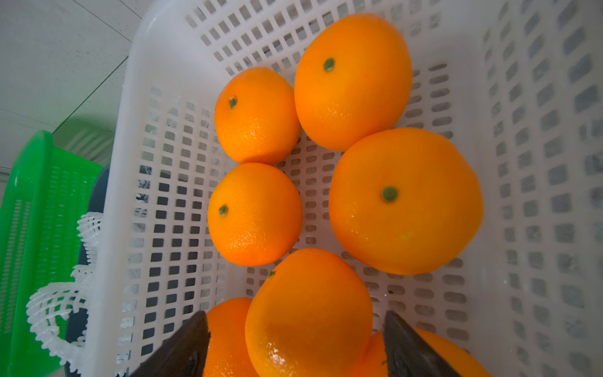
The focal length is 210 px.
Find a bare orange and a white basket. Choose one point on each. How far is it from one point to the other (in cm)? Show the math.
Bare orange: pixel (308, 324), depth ~ 9.7 cm
White basket: pixel (507, 60), depth ~ 10.2 cm
Offset across the image ~ 15.0 cm
Depth offset = 10.2 - 9.7 = 0.5 cm
Total distance = sqrt(offset across the image**2 + depth offset**2) = sqrt(15.0**2 + 0.5**2) = 15.0 cm
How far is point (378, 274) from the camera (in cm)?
14.8
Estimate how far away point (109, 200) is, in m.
0.149
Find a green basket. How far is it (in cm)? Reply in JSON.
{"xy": [51, 179], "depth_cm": 33.3}
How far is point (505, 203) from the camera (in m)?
0.106
